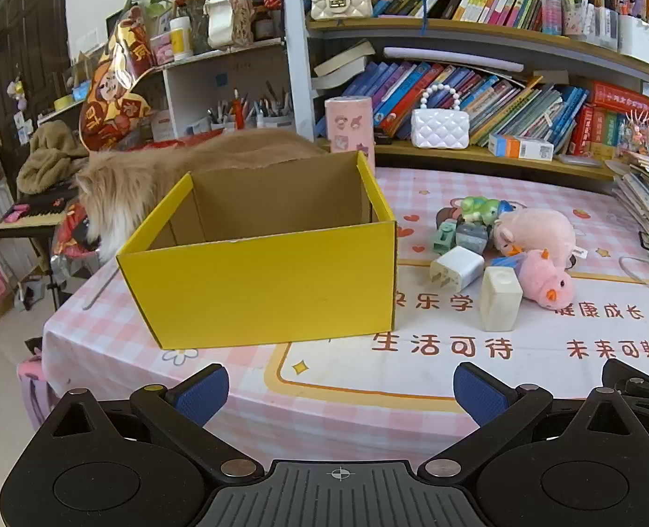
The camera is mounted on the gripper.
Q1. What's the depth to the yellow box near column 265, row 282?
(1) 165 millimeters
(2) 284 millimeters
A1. 2

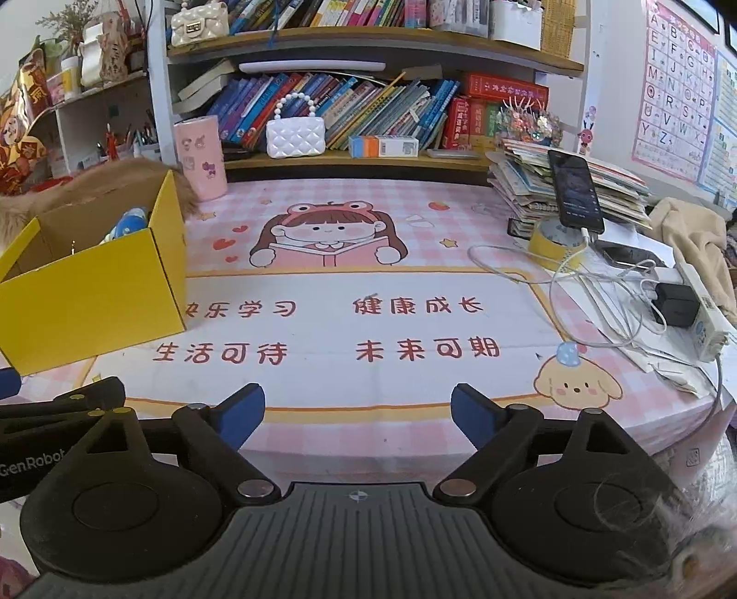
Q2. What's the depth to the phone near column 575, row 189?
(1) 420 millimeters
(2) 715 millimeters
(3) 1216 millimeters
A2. 1

